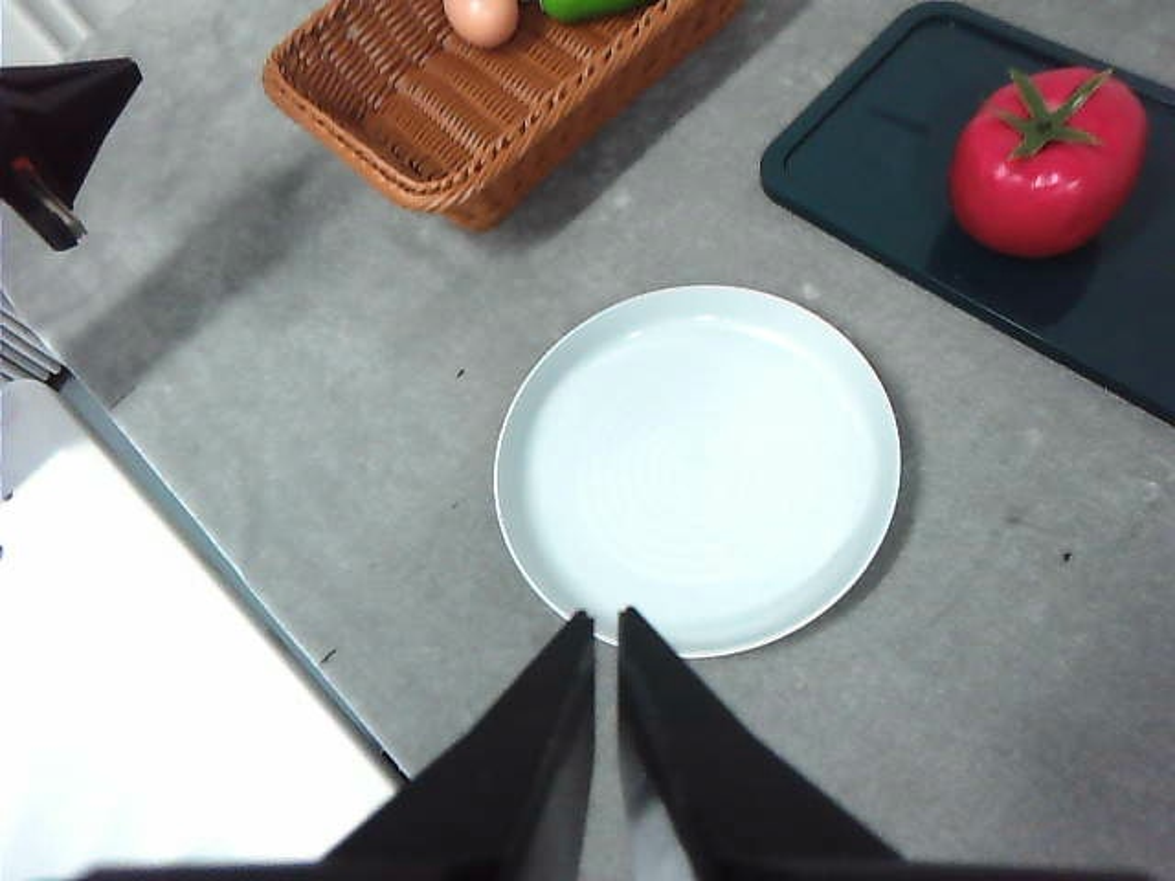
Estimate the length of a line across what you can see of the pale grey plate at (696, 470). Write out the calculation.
Actual size ~ 18.6 cm
Edge pixels: (510, 404), (887, 528)
Size in pixels = sqrt((887 - 510)**2 + (528 - 404)**2) = 397 px
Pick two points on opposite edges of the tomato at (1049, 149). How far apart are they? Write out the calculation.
Actual size ~ 8.1 cm
Edge pixels: (1049, 70), (1049, 256)
Size in pixels = 256 - 70 = 186 px
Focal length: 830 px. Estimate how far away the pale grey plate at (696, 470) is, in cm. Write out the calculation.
Depth = focal length * actual size / size in pixels = 830 * 18.6 / 397 = 38.9 cm
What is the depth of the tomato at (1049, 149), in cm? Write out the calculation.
Depth = focal length * actual size / size in pixels = 830 * 8.1 / 186 = 36.1 cm
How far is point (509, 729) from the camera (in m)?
0.086
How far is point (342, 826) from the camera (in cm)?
36.0
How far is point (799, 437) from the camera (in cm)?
38.5
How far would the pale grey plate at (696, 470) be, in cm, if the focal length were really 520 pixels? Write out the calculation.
Depth = focal length * actual size / size in pixels = 520 * 18.6 / 397 = 24.4 cm
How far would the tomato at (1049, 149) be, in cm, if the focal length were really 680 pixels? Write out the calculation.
Depth = focal length * actual size / size in pixels = 680 * 8.1 / 186 = 29.6 cm
